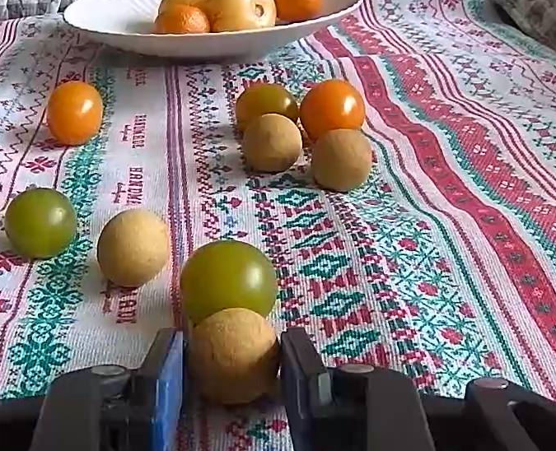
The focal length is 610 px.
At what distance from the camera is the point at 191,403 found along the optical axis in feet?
0.521

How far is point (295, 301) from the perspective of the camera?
0.654 feet

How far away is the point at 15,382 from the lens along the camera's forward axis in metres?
0.166

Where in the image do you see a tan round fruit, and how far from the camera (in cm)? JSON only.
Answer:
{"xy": [232, 352], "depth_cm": 14.0}

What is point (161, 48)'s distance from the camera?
348 mm

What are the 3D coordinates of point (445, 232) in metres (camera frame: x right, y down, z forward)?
(0.062, 0.003, 0.221)

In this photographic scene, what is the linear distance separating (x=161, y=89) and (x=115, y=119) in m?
0.038

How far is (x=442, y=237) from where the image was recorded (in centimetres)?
21.9

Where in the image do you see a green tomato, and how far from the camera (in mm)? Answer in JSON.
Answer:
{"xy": [226, 280], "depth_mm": 175}

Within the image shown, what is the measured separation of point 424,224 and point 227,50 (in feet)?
0.610

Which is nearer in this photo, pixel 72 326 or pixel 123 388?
pixel 123 388

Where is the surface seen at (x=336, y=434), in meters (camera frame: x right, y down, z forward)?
(0.010, 0.035, 0.100)

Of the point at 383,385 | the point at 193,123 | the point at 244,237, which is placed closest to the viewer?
the point at 383,385

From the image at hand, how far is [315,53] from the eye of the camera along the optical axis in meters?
0.422

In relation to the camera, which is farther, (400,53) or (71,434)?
(400,53)

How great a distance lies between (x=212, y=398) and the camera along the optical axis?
152 millimetres

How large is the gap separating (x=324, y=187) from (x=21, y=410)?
18.7 cm

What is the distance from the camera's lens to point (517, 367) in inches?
6.69

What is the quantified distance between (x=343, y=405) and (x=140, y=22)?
1.354ft
